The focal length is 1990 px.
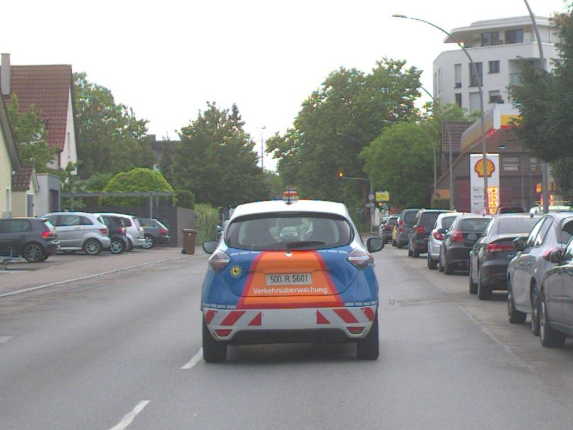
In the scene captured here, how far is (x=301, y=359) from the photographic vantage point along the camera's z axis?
18936 millimetres

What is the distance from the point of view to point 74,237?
212ft

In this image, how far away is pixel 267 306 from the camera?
1830cm

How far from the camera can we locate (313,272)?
60.2ft

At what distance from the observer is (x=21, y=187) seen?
80.2 meters

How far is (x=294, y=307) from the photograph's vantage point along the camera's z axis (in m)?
18.3

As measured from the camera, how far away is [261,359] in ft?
63.6

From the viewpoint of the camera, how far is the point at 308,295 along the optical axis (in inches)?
722
